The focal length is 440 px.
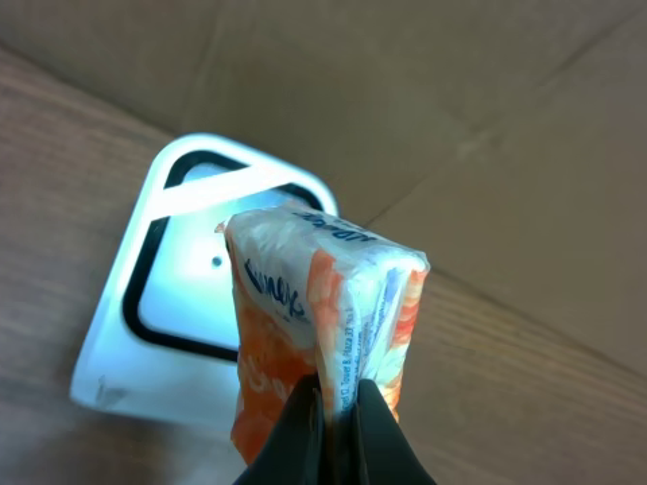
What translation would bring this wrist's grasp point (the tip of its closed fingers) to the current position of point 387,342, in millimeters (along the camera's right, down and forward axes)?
(10, -12, 1)

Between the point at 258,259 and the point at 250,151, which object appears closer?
the point at 258,259

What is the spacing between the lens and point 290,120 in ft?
0.871

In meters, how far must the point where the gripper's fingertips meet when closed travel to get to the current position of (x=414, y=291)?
0.029

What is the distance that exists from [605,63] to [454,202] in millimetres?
122

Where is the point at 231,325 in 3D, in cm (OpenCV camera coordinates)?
(-3.9, 3.5, 18.6)

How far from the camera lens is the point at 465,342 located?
32.4 centimetres

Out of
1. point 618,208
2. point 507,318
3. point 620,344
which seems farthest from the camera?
point 620,344

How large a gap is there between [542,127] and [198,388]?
8.21 inches

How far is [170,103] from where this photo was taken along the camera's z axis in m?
0.277

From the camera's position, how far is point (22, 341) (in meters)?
0.210

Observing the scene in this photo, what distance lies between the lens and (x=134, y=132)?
275mm

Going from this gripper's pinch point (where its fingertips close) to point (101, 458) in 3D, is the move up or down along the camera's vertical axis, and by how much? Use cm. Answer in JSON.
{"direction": "down", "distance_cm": 6.6}

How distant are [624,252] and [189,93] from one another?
30.2 centimetres

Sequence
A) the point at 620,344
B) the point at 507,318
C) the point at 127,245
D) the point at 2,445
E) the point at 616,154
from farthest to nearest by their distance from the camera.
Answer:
the point at 620,344, the point at 507,318, the point at 616,154, the point at 2,445, the point at 127,245

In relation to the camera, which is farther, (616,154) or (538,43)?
(616,154)

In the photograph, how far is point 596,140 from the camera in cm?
22.0

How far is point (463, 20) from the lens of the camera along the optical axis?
0.188m

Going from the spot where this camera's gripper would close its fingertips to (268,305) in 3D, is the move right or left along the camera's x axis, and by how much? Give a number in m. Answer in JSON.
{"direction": "left", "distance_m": 0.017}

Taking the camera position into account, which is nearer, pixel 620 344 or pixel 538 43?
pixel 538 43

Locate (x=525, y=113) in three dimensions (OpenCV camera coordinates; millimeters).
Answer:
(103, -66, 219)

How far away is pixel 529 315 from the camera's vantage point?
36.4 centimetres

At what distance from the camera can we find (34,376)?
0.680ft

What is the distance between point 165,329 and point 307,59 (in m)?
0.149

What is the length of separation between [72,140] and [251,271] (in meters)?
0.202

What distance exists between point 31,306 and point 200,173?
113 millimetres

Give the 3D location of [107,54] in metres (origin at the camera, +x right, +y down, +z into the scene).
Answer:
(-0.126, -0.110, 0.259)
